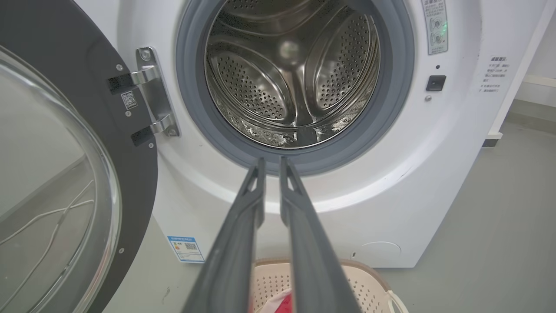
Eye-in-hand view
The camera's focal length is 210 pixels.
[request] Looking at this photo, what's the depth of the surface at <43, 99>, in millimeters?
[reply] 201 millimeters from the camera.
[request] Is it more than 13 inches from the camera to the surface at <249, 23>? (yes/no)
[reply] yes
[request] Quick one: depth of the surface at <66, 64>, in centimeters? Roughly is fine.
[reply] 21 centimeters or so.
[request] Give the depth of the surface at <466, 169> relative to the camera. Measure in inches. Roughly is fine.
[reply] Its depth is about 14 inches.
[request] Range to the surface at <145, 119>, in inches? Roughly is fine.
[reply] Roughly 12 inches from the viewpoint.
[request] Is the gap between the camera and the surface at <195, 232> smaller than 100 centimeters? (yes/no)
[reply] yes
